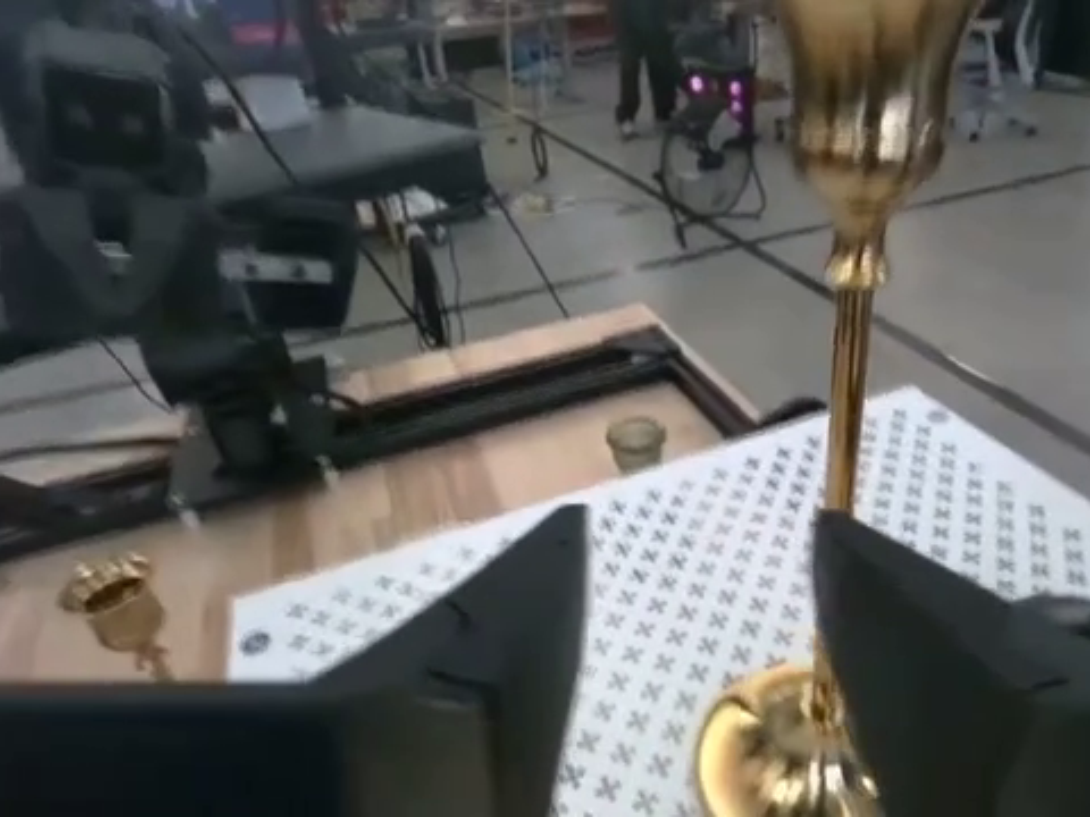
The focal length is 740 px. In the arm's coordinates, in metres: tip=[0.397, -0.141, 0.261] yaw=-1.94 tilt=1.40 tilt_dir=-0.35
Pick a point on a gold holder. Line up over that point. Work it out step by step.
Gold holder: pixel (870, 46)
Spot straight below the gripper: below the image
Offset right in the image ≈ 0.019 m
Offset up in the image ≈ 0.002 m
Image right, in the arm's axes = (cos(yaw), sin(yaw)) = (cos(-1.94), sin(-1.94)) = (-0.361, -0.933)
Image up, in the arm's axes = (-sin(yaw), cos(yaw)) = (0.933, -0.361)
Move = offset right · image right + offset up · image up = 0.019 · (-0.361, -0.933) + 0.002 · (0.933, -0.361) = (-0.005, -0.018) m
Goal = tip + move = (0.397, -0.141) + (-0.005, -0.018) = (0.392, -0.159) m
Length of the move = √((-0.005)² + (-0.018)²) = 0.019 m
Lined up before the move (within 0.02 m)? 0.019 < 0.02, so yes
